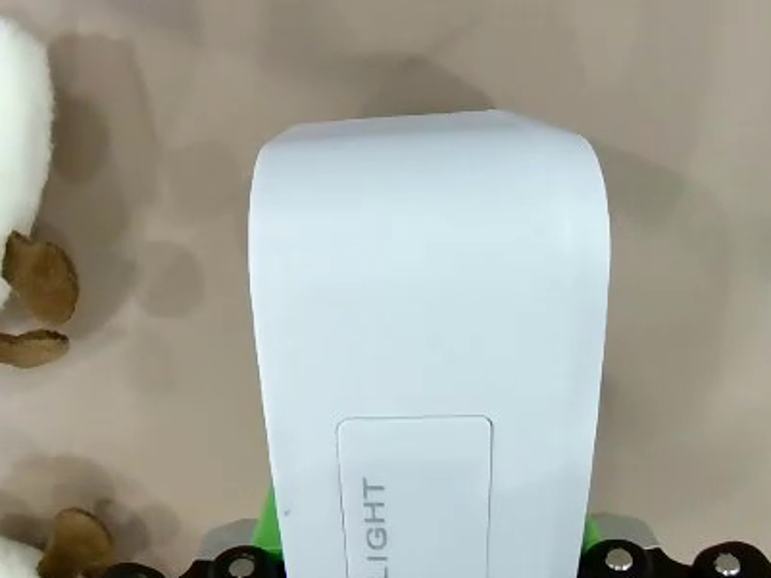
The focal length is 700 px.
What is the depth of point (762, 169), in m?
0.149
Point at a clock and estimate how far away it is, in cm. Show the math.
Pixel: (429, 390)
Edges: (265, 424), (599, 405)
Apparent size = √((599 - 265)² + (424 - 405)²) = 335 px
Physical size ≈ 4.4 cm
Depth = focal length · physical size / apparent size = 700 · 4.4 / 335 = 9.2 cm
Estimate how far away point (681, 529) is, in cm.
18.1
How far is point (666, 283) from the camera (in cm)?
15.9
